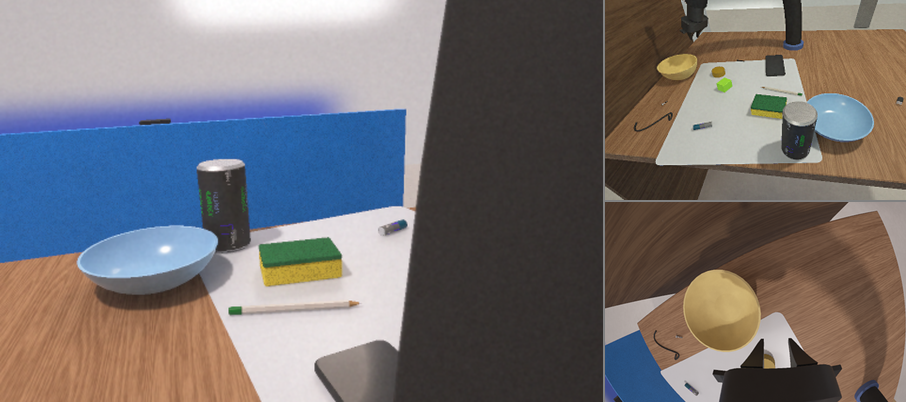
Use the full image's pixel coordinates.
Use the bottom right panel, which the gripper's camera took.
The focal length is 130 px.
L/R of the bowl at pixel [722, 310] w.r.t. gripper: Left.
the battery at pixel [691, 389] fingertip range: 35.8 cm.
the bowl at pixel [722, 310] depth along approach from the jaw tips: 10.8 cm.
